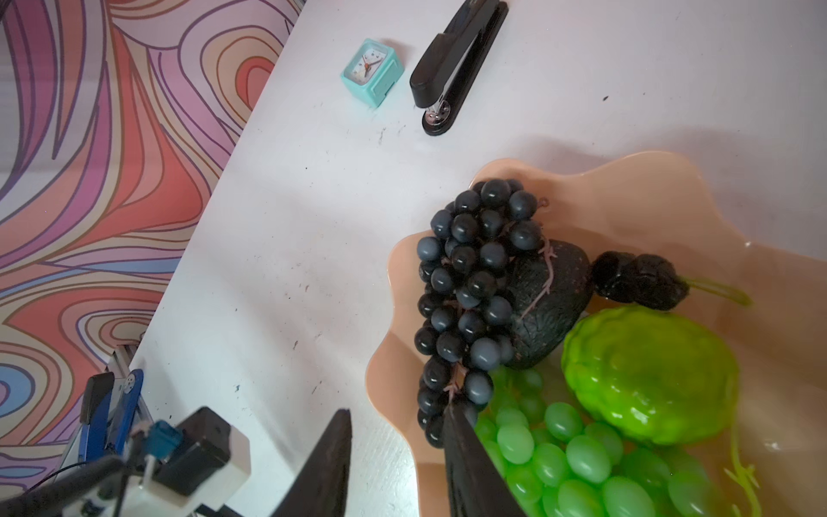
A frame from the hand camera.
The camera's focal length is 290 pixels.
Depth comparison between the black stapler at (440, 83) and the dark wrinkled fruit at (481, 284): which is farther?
The black stapler

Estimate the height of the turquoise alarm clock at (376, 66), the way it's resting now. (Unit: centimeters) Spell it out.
Three centimetres

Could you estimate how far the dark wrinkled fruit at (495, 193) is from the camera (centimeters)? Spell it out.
Nineteen centimetres

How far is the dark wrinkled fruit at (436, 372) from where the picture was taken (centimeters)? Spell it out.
Eighteen centimetres

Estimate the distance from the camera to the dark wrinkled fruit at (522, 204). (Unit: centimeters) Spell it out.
Eighteen centimetres

